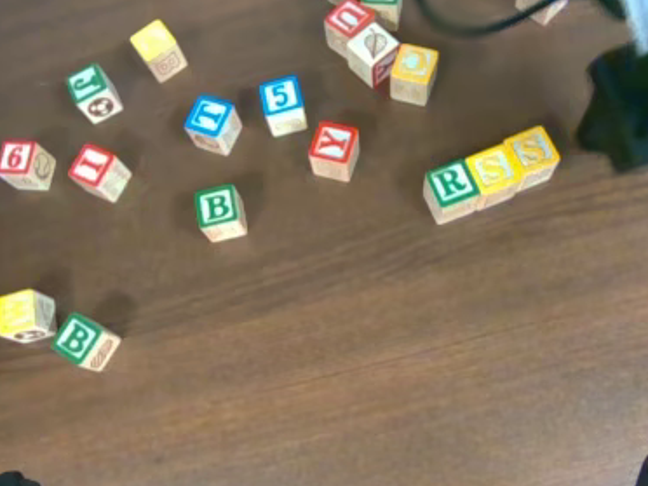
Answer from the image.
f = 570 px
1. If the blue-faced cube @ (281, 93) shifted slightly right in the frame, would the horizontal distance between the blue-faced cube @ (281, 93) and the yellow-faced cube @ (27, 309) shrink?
no
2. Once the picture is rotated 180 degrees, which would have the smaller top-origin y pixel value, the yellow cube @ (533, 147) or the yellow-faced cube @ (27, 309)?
the yellow-faced cube
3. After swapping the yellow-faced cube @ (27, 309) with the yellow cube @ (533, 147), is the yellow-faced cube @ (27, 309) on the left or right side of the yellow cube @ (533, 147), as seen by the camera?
right
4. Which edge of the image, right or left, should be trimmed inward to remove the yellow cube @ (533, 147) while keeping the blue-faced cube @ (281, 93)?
right
